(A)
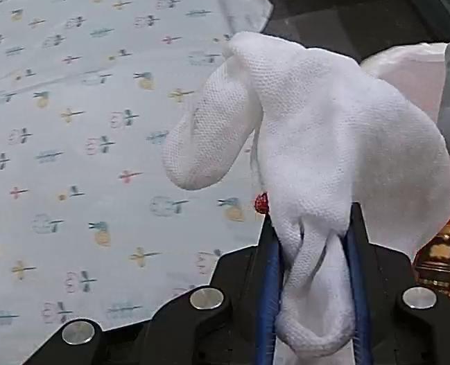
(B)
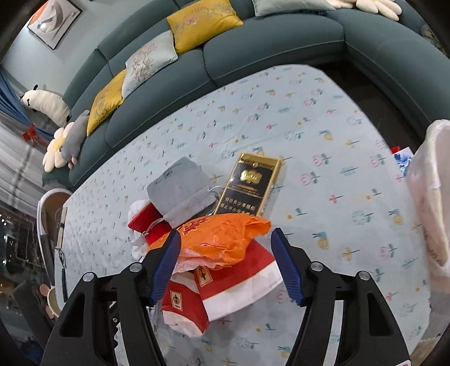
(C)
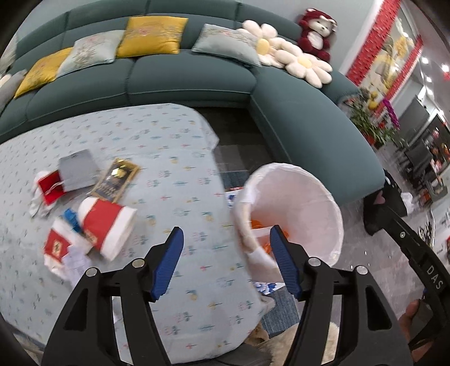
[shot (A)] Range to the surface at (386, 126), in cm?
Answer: Around 11.0 centimeters
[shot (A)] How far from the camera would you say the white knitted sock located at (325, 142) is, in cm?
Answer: Around 10.7 centimeters
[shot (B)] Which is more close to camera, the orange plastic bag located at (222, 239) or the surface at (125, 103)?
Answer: The orange plastic bag located at (222, 239)
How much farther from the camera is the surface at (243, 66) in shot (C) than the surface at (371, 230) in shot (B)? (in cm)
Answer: 75.7 centimeters
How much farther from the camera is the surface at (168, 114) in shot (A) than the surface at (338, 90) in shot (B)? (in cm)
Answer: 12.5 centimeters
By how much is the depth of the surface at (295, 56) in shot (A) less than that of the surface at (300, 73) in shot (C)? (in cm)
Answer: 90.7 centimeters
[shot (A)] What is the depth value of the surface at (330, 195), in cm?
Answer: Around 10.3 centimeters
